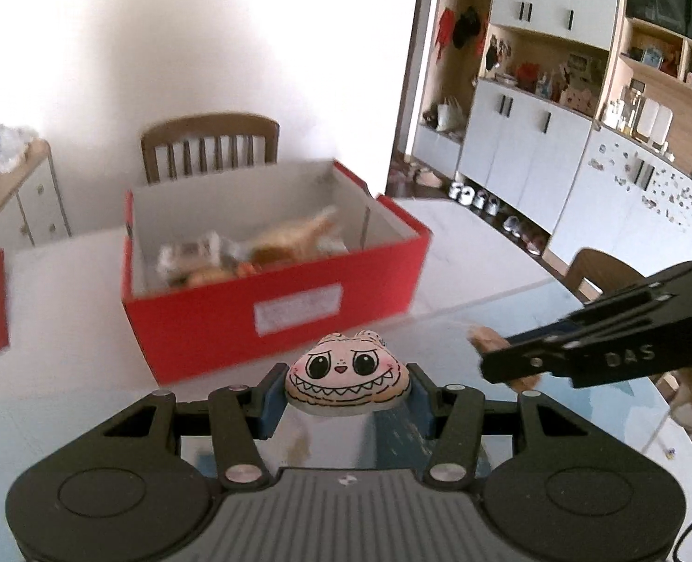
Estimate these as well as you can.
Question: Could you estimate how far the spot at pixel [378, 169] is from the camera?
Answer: Around 136.9 centimetres

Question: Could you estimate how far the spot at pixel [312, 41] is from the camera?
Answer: Around 93.0 centimetres

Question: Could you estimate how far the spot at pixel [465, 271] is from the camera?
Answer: Around 46.8 centimetres

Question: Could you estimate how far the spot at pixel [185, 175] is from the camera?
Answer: Around 102.4 centimetres

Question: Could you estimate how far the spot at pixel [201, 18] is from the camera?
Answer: Around 73.9 centimetres

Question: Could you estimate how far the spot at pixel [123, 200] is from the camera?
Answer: Around 97.9 centimetres

